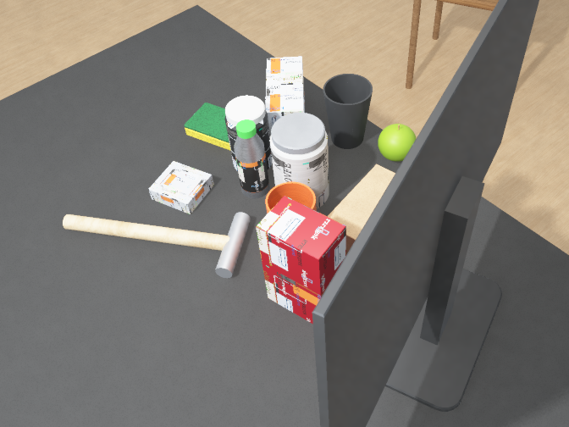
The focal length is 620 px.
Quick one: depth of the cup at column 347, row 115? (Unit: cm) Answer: Close to 103.4 cm.
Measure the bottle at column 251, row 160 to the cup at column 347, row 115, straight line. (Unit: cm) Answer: I'd say 18.6 cm.
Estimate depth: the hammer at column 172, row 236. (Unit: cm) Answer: It's about 97.6 cm away.
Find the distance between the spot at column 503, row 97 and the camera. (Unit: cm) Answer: It's roughly 77.0 cm from the lens.
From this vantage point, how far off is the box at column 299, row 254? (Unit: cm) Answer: Roughly 76.8 cm.
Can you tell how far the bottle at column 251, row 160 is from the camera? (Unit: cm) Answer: Depth: 97.7 cm.
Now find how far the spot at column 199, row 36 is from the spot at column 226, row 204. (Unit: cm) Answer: It comes to 50.2 cm.
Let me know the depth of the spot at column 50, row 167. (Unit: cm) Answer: 113.1 cm.
